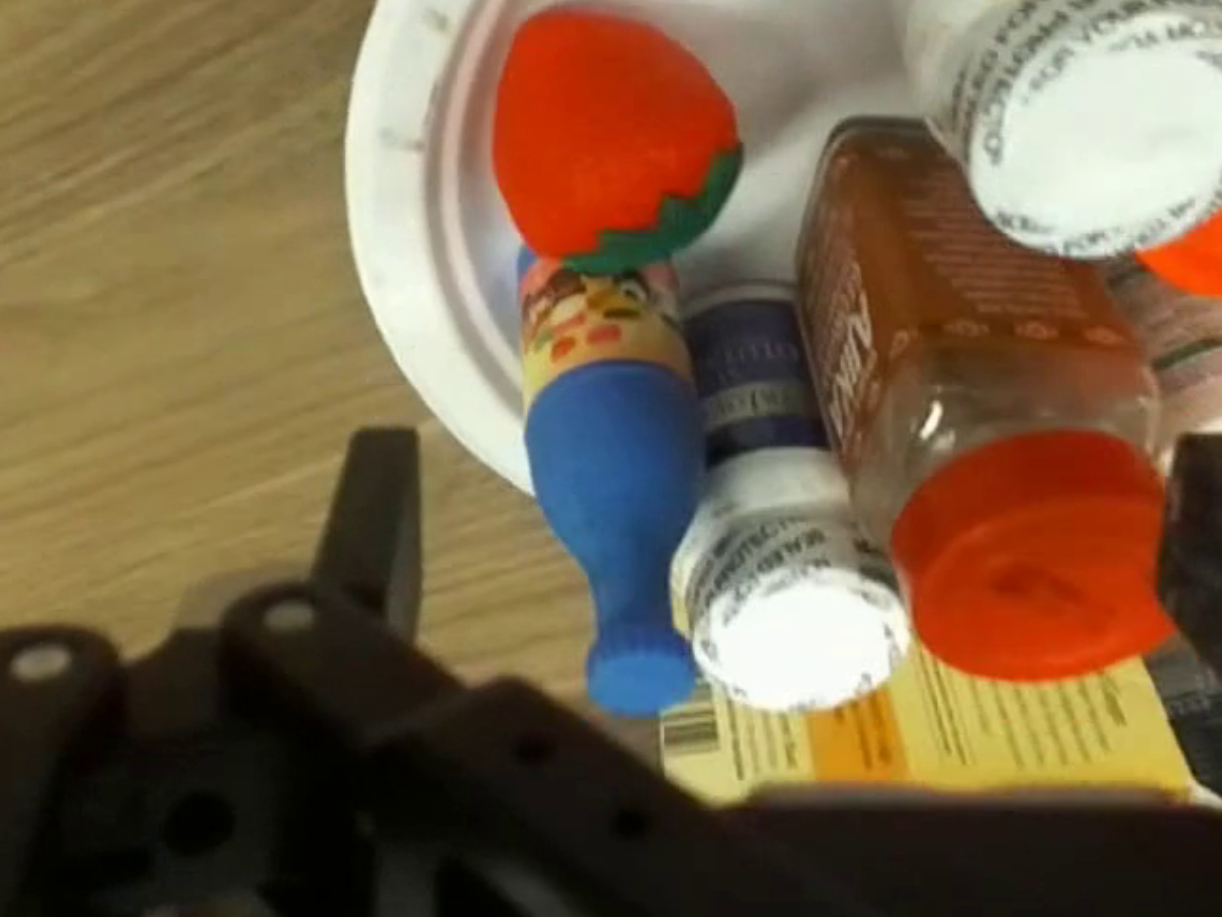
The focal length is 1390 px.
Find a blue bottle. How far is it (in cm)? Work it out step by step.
Position in the image: (615, 424)
Endpoints: (534, 486), (700, 478)
Apparent size = √((700 - 534)² + (486 - 478)²) = 166 px
Real size ≈ 2.9 cm
Distance from the camera = focal length · real size / apparent size = 1390 · 2.9 / 166 = 24.3 cm
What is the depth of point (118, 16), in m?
0.267
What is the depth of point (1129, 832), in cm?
9.3
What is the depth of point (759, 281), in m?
0.304
